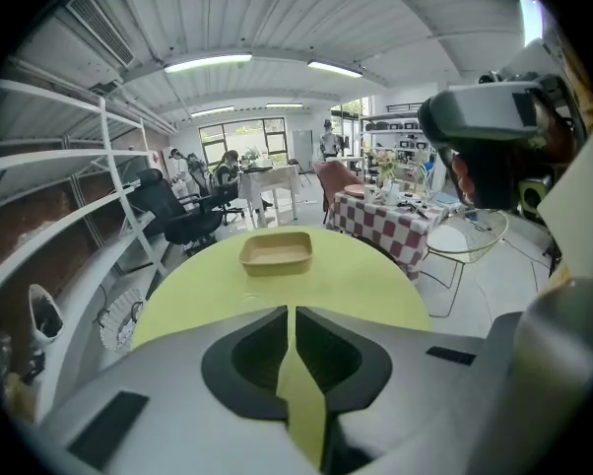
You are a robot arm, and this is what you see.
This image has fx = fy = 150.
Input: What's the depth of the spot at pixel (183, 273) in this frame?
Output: 0.35 m
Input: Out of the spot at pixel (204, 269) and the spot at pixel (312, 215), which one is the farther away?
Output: the spot at pixel (312, 215)
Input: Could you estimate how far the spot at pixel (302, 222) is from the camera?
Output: 2.39 m
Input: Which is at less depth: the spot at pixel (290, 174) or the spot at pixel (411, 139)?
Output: the spot at pixel (290, 174)
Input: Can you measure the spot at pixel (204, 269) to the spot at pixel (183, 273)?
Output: 0.07 m
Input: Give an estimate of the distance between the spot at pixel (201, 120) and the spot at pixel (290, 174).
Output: 5.35 m
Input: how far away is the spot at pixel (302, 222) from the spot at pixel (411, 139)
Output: 3.43 m
